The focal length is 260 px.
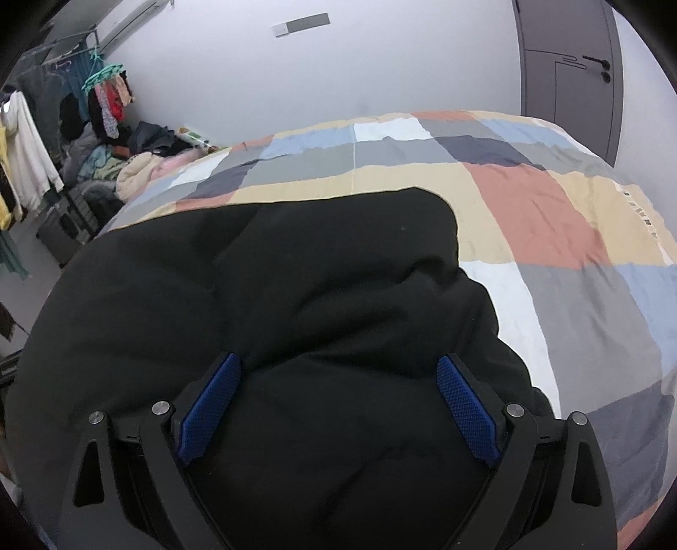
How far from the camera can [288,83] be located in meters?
1.323

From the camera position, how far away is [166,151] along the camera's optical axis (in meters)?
1.414

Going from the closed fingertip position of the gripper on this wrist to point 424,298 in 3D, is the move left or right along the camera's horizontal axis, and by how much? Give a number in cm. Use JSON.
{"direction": "right", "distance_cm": 3.8}

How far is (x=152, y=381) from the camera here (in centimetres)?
9.1

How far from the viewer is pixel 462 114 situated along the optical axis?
0.600 m

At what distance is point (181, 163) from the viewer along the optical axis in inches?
55.96

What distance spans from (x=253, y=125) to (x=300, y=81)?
0.473 metres

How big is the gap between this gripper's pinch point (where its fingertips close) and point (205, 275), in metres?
0.084

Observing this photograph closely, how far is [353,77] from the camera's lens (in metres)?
1.279

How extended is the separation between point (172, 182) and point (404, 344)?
0.946 metres

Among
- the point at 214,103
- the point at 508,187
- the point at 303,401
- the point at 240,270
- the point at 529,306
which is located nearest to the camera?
the point at 303,401

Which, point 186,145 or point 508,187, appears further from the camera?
point 186,145

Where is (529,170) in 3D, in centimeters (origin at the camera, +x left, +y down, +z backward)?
(-34.8, -20.4, -34.2)

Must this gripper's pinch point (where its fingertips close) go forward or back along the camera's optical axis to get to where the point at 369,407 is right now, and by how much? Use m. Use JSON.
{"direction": "back", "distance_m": 0.034}

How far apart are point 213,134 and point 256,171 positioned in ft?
5.043

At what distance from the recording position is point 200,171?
0.706m

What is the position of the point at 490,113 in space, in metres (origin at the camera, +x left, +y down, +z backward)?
(-0.481, -0.532, -0.579)

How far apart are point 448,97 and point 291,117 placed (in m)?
1.084

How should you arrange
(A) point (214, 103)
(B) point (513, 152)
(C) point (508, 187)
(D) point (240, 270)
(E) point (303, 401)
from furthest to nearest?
(A) point (214, 103) → (B) point (513, 152) → (C) point (508, 187) → (D) point (240, 270) → (E) point (303, 401)

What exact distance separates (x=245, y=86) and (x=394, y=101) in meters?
1.011

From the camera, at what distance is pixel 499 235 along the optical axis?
25.6 cm

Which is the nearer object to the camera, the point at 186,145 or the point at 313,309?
the point at 313,309

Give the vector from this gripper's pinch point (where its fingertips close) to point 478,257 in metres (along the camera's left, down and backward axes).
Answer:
(-0.146, -0.063, -0.113)

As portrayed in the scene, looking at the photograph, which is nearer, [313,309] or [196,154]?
[313,309]

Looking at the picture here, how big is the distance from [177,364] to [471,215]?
0.331 metres

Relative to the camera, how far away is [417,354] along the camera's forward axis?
108mm

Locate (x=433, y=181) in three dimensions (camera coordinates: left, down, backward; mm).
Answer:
(-148, -157, -359)
